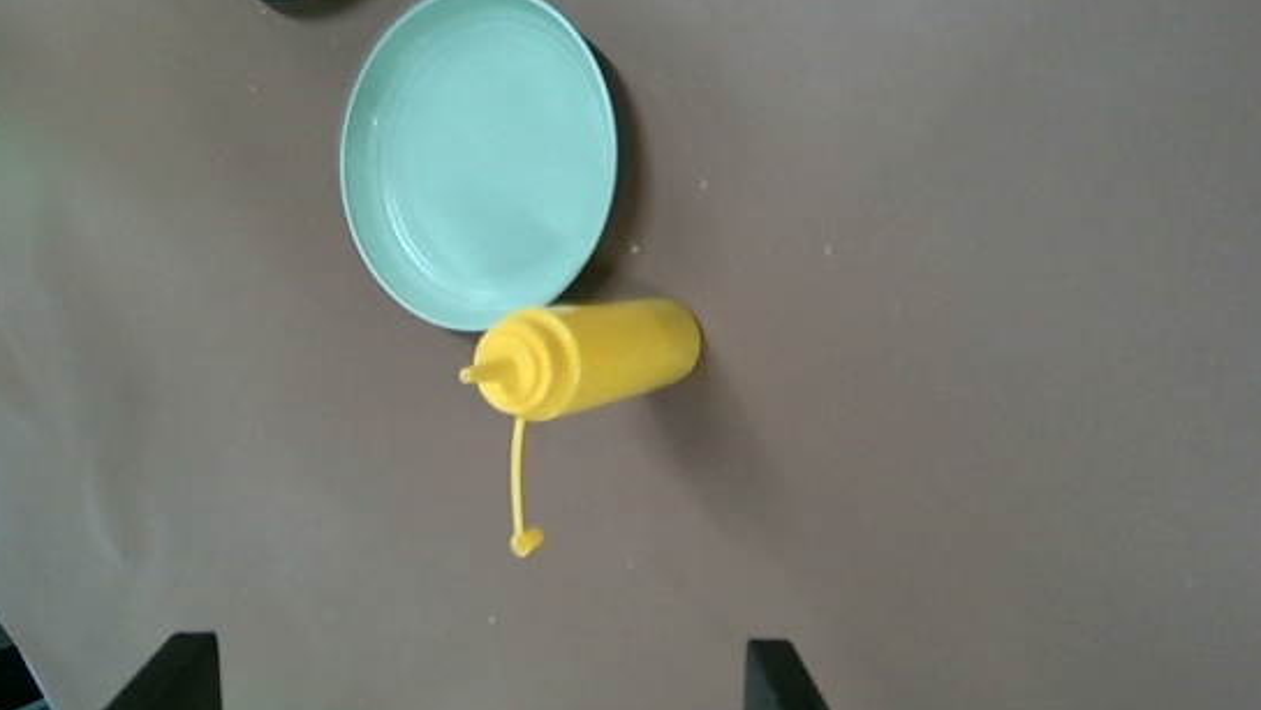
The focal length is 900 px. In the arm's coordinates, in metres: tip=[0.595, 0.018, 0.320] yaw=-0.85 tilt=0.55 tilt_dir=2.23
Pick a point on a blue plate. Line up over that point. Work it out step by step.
Blue plate: pixel (480, 126)
Going straight down, the gripper lands at: (862, 402)
Error right in the image ~ -0.222 m
Error up in the image ~ 0.151 m
Image right, in the arm's axes = (cos(yaw), sin(yaw)) = (cos(-0.85), sin(-0.85)) = (0.660, -0.751)
Image up, in the arm's axes = (-sin(yaw), cos(yaw)) = (0.751, 0.660)
Move = error right * image right + error up * image up = -0.222 * (0.660, -0.751) + 0.151 * (0.751, 0.660) = (-0.033, 0.266) m
Goal = tip + move = (0.595, 0.018) + (-0.033, 0.266) = (0.562, 0.284) m
Distance to move = sqrt((-0.033)**2 + 0.266**2) = 0.268 m
Lined up already (within 0.02 m)? 0.268 >= 0.02, so no
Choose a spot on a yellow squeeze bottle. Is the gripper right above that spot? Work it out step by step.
Yellow squeeze bottle: pixel (547, 364)
Going straight down, the gripper lands at: (862, 402)
Error right in the image ~ -0.088 m
Error up in the image ~ 0.031 m
Image right, in the arm's axes = (cos(yaw), sin(yaw)) = (cos(-0.85), sin(-0.85)) = (0.660, -0.751)
Image up, in the arm's axes = (-sin(yaw), cos(yaw)) = (0.751, 0.660)
Move = error right * image right + error up * image up = -0.088 * (0.660, -0.751) + 0.031 * (0.751, 0.660) = (-0.035, 0.087) m
Goal = tip + move = (0.595, 0.018) + (-0.035, 0.087) = (0.560, 0.105) m
Distance to move = sqrt((-0.035)**2 + 0.087**2) = 0.094 m
Lined up (within 0.02 m)? 0.094 >= 0.02, so no
